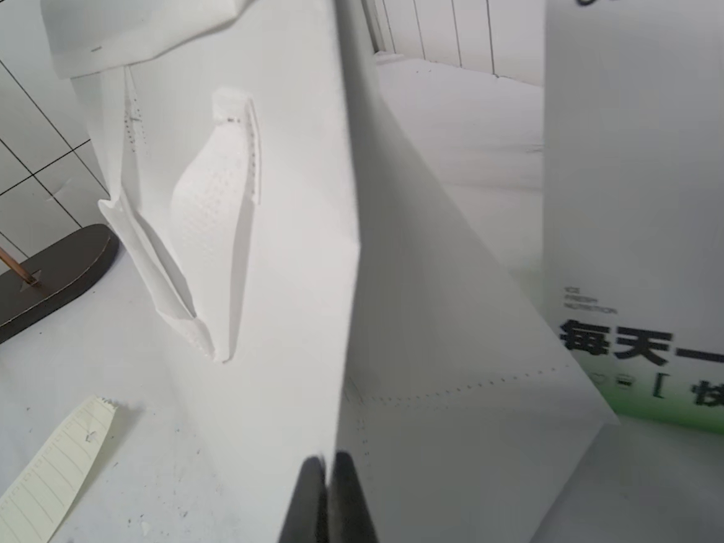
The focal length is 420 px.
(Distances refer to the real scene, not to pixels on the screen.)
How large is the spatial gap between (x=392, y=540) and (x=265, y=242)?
0.141 meters

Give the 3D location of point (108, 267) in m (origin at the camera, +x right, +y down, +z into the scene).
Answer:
(-0.308, -0.005, 0.477)

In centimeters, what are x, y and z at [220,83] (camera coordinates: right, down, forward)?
(-4.1, -5.0, 11.2)

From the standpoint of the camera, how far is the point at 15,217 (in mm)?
532

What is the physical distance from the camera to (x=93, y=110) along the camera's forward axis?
0.681 feet

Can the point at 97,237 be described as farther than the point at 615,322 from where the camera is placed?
Yes

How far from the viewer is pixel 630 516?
0.199m

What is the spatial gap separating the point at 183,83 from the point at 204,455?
9.05 inches

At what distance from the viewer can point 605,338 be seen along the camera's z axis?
193 millimetres

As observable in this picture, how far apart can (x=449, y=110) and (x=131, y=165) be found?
0.366 metres

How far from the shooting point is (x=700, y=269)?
0.157m

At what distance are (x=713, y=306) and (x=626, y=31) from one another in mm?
99

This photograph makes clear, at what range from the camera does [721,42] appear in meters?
0.120

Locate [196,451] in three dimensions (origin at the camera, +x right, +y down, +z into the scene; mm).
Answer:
(-114, 113, 281)

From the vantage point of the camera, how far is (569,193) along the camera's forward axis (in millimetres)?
164

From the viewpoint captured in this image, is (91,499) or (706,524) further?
(91,499)

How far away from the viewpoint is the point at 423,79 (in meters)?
0.543

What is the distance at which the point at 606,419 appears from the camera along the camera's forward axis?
223mm

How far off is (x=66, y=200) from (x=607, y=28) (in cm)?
65.9

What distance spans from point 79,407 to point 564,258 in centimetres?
37.8

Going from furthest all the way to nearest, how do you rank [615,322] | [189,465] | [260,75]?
[189,465] → [615,322] → [260,75]

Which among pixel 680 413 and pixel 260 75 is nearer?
pixel 260 75

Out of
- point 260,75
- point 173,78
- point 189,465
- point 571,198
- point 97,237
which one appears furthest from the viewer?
point 97,237
